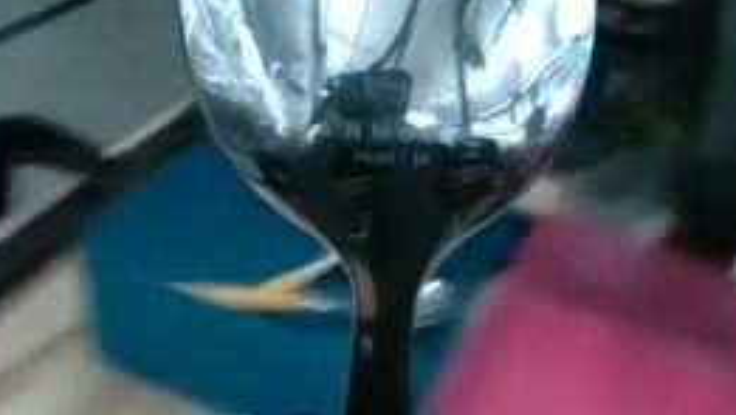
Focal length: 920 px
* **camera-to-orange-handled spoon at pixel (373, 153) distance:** 9 cm
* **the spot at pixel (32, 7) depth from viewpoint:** 310 cm
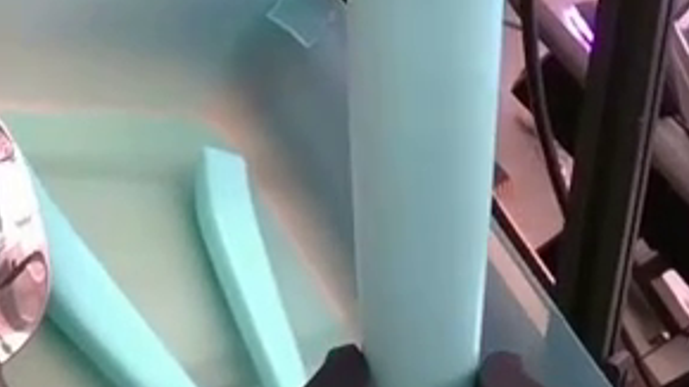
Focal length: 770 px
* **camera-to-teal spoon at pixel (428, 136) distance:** 8 cm
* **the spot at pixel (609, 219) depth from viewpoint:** 24 cm
